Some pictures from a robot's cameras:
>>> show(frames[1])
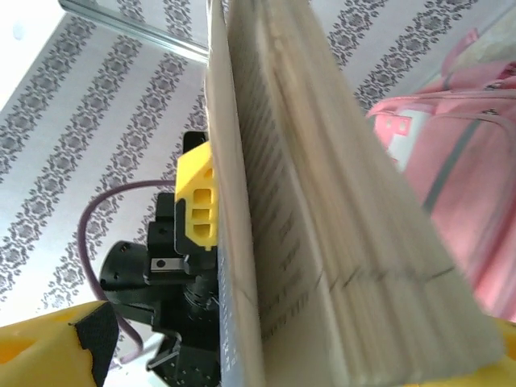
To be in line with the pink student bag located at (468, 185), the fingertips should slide 19.4 centimetres right.
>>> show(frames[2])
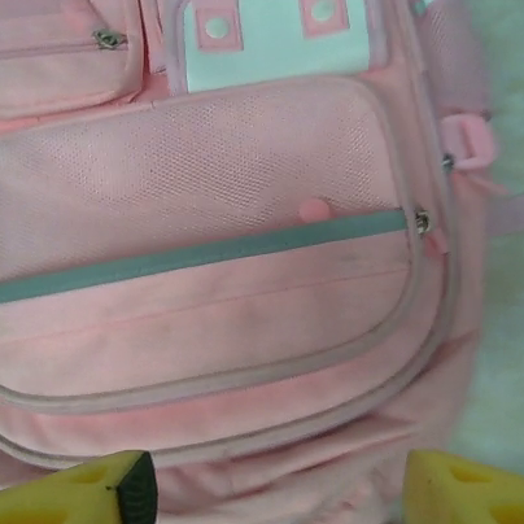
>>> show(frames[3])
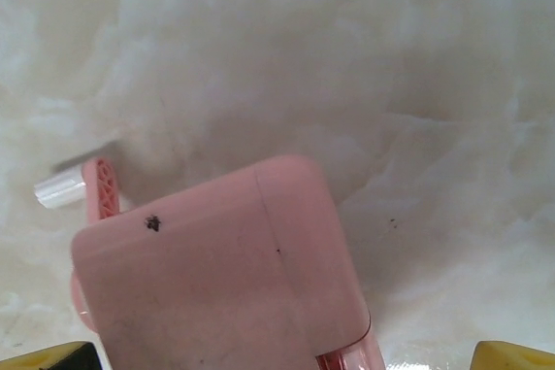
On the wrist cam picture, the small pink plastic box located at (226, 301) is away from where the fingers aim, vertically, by 1.7 centimetres up.
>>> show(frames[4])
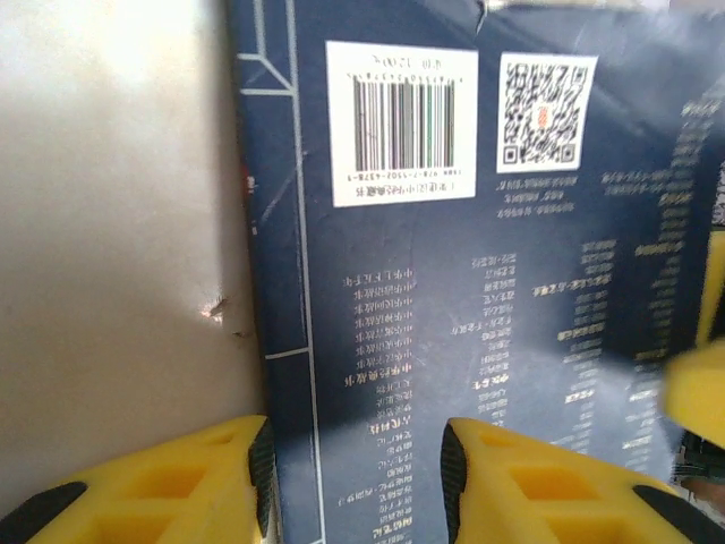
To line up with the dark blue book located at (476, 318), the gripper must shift right.
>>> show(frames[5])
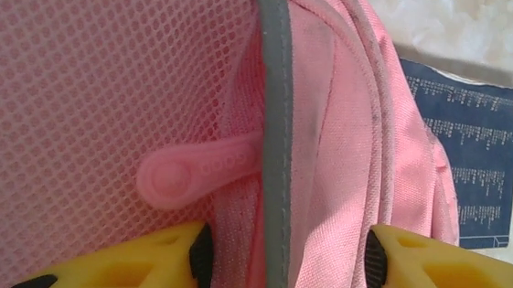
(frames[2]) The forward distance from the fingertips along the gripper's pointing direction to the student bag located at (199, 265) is 13.6 centimetres.
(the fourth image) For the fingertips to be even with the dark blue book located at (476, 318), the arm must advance 1.9 centimetres.
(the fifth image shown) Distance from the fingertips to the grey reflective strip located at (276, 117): 3.4 centimetres.
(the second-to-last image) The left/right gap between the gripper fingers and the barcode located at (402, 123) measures 0.8 centimetres right.
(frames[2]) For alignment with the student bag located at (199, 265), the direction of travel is left.
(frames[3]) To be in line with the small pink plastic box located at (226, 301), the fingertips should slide 1.4 centimetres left.
